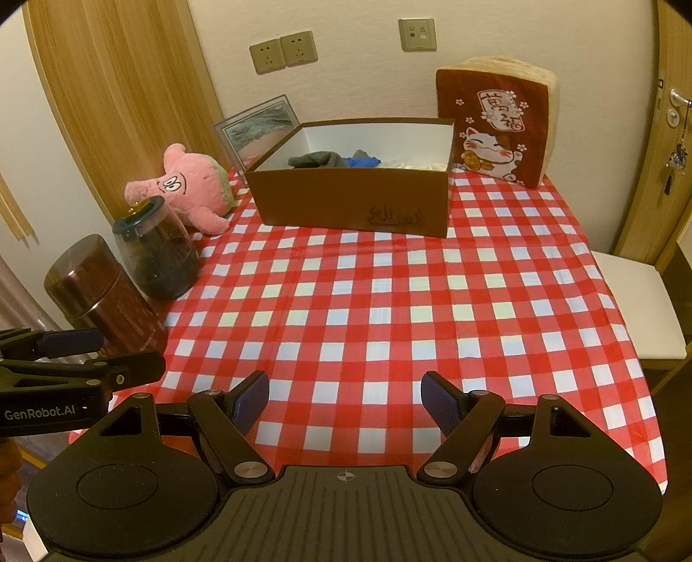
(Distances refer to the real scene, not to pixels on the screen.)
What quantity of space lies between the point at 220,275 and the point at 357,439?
1.200 feet

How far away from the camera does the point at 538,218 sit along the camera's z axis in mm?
490

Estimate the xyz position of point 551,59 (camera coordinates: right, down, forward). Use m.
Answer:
(0.532, -0.617, 0.530)

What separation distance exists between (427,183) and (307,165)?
0.910 feet

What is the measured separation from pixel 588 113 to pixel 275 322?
978 mm

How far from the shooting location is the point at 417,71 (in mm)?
652

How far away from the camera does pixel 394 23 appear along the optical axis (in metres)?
0.561

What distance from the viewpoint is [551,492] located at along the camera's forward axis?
1.74 inches

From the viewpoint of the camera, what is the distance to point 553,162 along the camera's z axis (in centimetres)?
75.5

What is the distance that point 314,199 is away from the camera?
20.42 inches

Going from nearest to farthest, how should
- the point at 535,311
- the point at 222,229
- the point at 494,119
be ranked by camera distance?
1. the point at 535,311
2. the point at 494,119
3. the point at 222,229

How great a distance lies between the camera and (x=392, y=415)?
0.321 metres

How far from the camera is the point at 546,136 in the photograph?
45.5 cm

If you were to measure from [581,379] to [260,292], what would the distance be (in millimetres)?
458

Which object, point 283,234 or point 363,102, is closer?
point 283,234

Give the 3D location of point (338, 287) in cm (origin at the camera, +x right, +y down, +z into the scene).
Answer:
(-1.0, -1.6, 46.3)

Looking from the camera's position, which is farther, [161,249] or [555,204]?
[555,204]

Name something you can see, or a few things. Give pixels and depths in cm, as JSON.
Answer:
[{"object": "checked tablecloth", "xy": [389, 302], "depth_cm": 42.9}]
